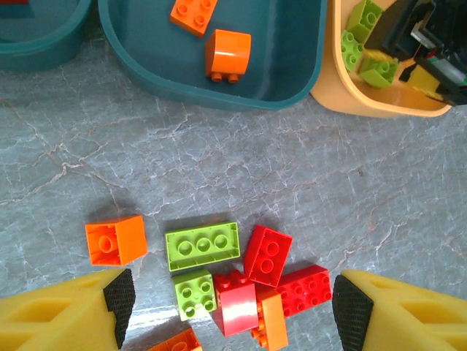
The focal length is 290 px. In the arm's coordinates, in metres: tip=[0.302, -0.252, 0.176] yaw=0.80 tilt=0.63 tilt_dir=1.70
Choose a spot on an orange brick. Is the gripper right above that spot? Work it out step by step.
Orange brick: at (115, 241)
Where the gripper would land: (156, 223)
Gap right in the image ≈ -0.033 m
Gap up in the image ≈ -0.009 m
Image right, in the arm's axes = (cos(yaw), sin(yaw)) = (cos(0.80), sin(0.80)) = (0.697, 0.717)
Image up, in the arm's axes = (-sin(yaw), cos(yaw)) = (-0.717, 0.697)
Move = gap right · image right + gap up · image up = -0.033 · (0.697, 0.717) + (-0.009) · (-0.717, 0.697) = (-0.017, -0.030) m
New position = tip + move = (0.302, -0.252) + (-0.017, -0.030) = (0.285, -0.282) m
Length of the move = √((-0.017)² + (-0.030)²) = 0.034 m
Lined up (within 0.02 m)? 0.034 ≥ 0.02, so no
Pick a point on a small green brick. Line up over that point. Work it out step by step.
Small green brick: at (193, 292)
Where the gripper would land: (156, 223)
Gap right in the image ≈ 0.026 m
Gap up in the image ≈ -0.057 m
Image right, in the arm's axes = (cos(yaw), sin(yaw)) = (cos(0.80), sin(0.80)) = (0.697, 0.717)
Image up, in the arm's axes = (-sin(yaw), cos(yaw)) = (-0.717, 0.697)
Move = gap right · image right + gap up · image up = 0.026 · (0.697, 0.717) + (-0.057) · (-0.717, 0.697) = (0.059, -0.021) m
New position = tip + move = (0.302, -0.252) + (0.059, -0.021) = (0.361, -0.273) m
Length of the move = √(0.059² + (-0.021)²) = 0.063 m
Lined up to begin with (within 0.02 m)? 0.063 ≥ 0.02, so no
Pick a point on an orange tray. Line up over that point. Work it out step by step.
Orange tray: at (365, 102)
Where the gripper would land: (156, 223)
Gap right in the image ≈ 0.166 m
Gap up in the image ≈ 0.100 m
Image right, in the arm's axes = (cos(yaw), sin(yaw)) = (cos(0.80), sin(0.80)) = (0.697, 0.717)
Image up, in the arm's axes = (-sin(yaw), cos(yaw)) = (-0.717, 0.697)
Move = gap right · image right + gap up · image up = 0.166 · (0.697, 0.717) + 0.100 · (-0.717, 0.697) = (0.044, 0.189) m
New position = tip + move = (0.302, -0.252) + (0.044, 0.189) = (0.346, -0.063) m
Length of the move = √(0.044² + 0.189²) = 0.194 m
Lined up to begin with (within 0.02 m)? 0.194 ≥ 0.02, so no
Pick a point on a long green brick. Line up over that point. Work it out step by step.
Long green brick: at (203, 246)
Where the gripper would land: (156, 223)
Gap right in the image ≈ 0.039 m
Gap up in the image ≈ -0.022 m
Image right, in the arm's axes = (cos(yaw), sin(yaw)) = (cos(0.80), sin(0.80)) = (0.697, 0.717)
Image up, in the arm's axes = (-sin(yaw), cos(yaw)) = (-0.717, 0.697)
Move = gap right · image right + gap up · image up = 0.039 · (0.697, 0.717) + (-0.022) · (-0.717, 0.697) = (0.043, 0.013) m
New position = tip + move = (0.302, -0.252) + (0.043, 0.013) = (0.345, -0.239) m
Length of the move = √(0.043² + 0.013²) = 0.045 m
Lined up to begin with (within 0.02 m)? 0.045 ≥ 0.02, so no
